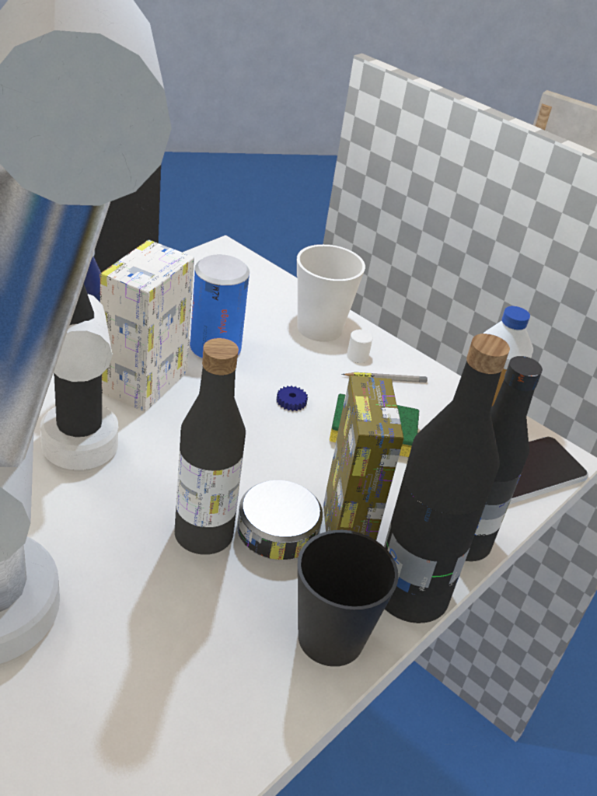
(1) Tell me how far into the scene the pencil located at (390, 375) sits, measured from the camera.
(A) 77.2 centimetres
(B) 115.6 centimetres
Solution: (B) 115.6 centimetres
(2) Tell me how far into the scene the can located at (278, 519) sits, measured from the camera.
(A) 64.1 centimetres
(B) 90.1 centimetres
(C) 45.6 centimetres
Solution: (B) 90.1 centimetres
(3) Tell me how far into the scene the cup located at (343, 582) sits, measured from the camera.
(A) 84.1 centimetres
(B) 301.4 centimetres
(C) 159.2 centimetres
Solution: (A) 84.1 centimetres
